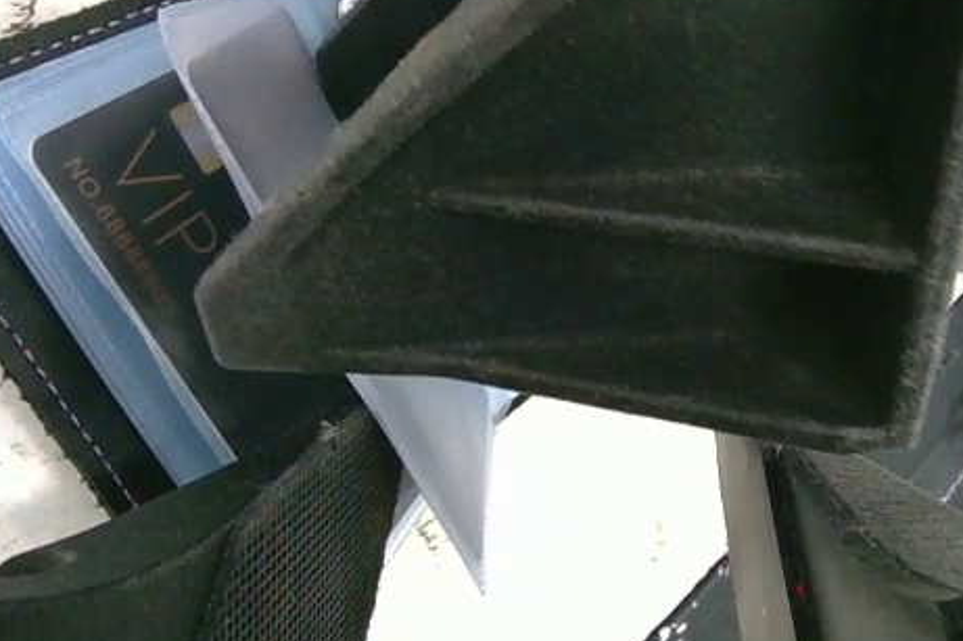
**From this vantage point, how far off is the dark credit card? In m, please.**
0.14 m, roughly.

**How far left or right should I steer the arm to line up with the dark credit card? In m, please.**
It's 0.06 m to the left.

